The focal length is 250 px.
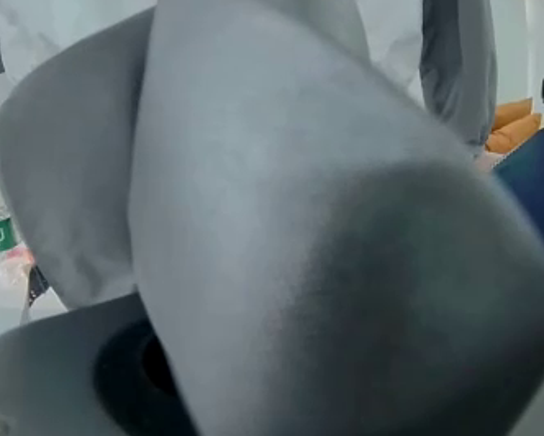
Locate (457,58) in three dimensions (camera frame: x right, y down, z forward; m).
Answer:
(0.201, -0.155, 0.186)

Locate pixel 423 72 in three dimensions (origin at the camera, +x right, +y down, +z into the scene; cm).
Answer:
(19.0, -16.7, 23.8)

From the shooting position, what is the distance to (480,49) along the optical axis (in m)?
0.162

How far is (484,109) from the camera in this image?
0.188 meters

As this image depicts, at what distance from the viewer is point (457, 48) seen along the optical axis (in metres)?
0.182

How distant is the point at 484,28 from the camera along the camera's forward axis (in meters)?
0.151

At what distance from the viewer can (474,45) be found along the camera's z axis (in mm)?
164

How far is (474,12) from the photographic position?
0.149m

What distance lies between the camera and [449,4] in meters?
0.166

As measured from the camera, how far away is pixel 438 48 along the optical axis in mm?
207

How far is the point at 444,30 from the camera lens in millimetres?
189
